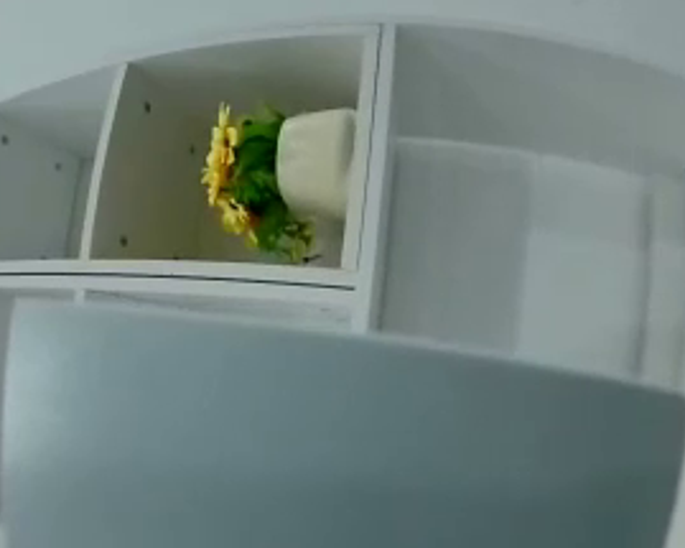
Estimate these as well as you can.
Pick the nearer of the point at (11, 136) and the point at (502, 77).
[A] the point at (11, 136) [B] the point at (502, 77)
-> B
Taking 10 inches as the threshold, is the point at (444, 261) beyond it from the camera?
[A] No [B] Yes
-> B
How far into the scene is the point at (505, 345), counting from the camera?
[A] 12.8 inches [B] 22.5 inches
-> B
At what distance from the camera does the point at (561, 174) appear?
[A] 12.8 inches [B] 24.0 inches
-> B
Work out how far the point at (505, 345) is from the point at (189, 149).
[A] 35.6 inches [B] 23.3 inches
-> B
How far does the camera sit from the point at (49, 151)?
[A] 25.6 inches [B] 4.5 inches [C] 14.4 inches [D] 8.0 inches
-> A
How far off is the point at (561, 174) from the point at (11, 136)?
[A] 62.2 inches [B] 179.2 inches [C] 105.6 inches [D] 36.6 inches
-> D
